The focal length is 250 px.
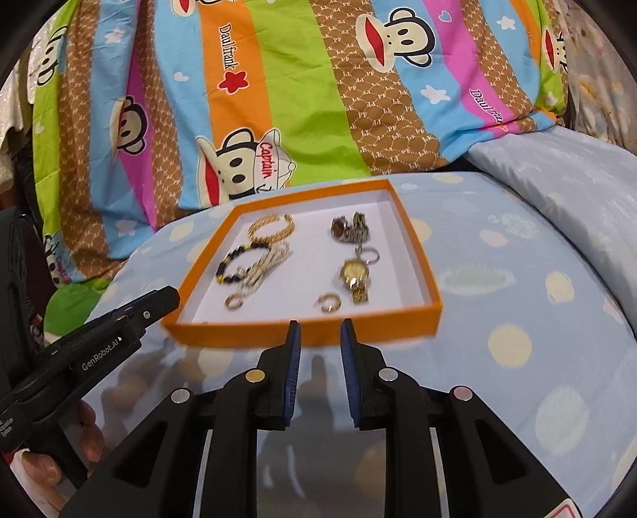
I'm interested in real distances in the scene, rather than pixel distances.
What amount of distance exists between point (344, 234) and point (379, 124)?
31.0cm

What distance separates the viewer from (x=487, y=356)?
12.6 centimetres

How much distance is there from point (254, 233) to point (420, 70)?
0.512m

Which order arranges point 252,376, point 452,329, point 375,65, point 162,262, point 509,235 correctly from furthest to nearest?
point 375,65
point 162,262
point 509,235
point 452,329
point 252,376

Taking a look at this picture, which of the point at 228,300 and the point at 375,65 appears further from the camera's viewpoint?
the point at 375,65

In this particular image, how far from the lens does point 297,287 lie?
0.714ft

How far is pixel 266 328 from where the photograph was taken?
152 millimetres

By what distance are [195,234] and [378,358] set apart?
1.161ft

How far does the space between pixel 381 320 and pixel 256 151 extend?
44.7 cm

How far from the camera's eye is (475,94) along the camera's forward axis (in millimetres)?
385

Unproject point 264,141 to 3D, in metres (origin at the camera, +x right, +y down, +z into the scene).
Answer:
(-0.114, -0.257, 0.447)

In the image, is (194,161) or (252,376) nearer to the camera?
(252,376)

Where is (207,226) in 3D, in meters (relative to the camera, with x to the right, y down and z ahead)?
(-0.181, -0.066, 0.365)

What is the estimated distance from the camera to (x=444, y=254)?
208 millimetres

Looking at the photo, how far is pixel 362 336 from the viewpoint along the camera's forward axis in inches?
5.95

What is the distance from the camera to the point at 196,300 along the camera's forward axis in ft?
0.718

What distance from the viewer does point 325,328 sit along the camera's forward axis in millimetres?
147
